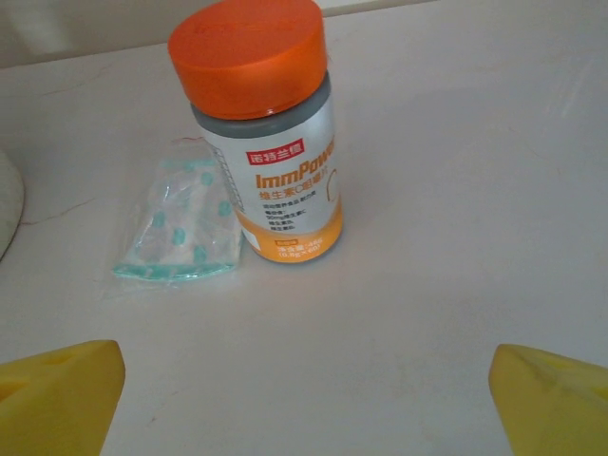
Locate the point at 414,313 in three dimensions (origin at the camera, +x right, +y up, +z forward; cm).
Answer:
(5.0, -3.8, 16.4)

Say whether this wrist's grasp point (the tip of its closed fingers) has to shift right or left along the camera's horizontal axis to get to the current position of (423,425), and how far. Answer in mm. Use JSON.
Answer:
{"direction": "right", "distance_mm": 44}

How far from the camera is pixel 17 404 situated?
62 mm

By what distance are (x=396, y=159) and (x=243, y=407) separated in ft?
0.523

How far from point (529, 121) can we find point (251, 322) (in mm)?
209

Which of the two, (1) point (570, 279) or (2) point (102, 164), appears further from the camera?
(2) point (102, 164)

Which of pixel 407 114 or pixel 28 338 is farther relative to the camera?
pixel 407 114

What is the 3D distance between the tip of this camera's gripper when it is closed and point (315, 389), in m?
0.065

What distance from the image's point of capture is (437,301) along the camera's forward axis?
0.546 ft

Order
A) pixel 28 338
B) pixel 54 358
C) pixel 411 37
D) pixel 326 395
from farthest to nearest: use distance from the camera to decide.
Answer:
pixel 411 37 > pixel 28 338 > pixel 326 395 > pixel 54 358

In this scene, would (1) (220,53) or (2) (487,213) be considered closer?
(1) (220,53)

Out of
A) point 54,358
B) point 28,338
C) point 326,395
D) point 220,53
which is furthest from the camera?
point 28,338

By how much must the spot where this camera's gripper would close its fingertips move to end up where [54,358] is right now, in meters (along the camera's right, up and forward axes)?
(-0.055, 0.005, -0.014)

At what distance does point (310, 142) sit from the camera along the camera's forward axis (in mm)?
132

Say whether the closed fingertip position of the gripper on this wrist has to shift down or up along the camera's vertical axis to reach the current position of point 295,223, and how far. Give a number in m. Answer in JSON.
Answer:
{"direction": "up", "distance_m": 0.036}

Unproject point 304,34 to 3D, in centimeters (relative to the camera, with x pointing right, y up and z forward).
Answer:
(0.1, 5.7, 10.9)

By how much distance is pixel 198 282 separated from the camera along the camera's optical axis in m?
0.189

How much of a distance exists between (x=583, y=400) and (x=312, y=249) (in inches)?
4.81

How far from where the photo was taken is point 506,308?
16.0 cm

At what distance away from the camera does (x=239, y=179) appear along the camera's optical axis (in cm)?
14.2

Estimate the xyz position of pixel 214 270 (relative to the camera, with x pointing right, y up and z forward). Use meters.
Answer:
(-0.045, -0.021, 0.189)

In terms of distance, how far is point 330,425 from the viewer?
142mm

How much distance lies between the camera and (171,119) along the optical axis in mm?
287

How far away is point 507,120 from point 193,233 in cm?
20.6

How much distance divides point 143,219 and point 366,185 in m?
0.131

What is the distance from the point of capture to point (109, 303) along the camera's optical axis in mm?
189

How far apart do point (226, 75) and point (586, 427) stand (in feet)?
0.374
